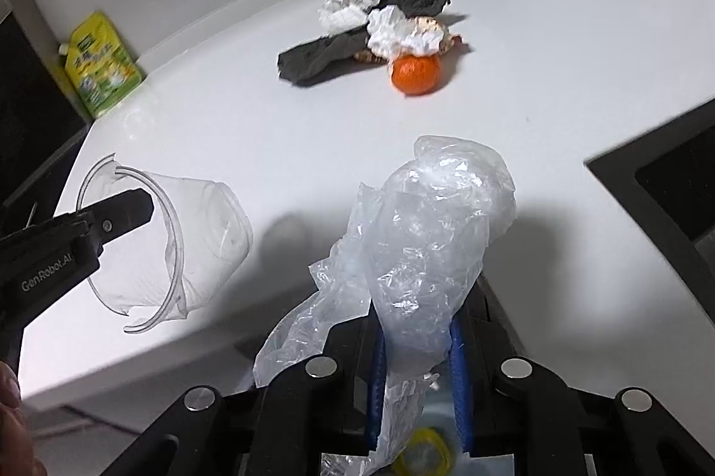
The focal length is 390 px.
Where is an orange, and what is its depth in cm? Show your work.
Location: (415, 75)
Endpoints: (390, 74), (440, 74)
Size in the image = 440 - 390 = 50 px
True size: about 4.1 cm
Depth = focal length * true size / size in the image = 390 * 4.1 / 50 = 32.0 cm
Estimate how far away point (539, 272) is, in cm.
20.3
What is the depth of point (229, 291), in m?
0.24
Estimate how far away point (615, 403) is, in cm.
6.4
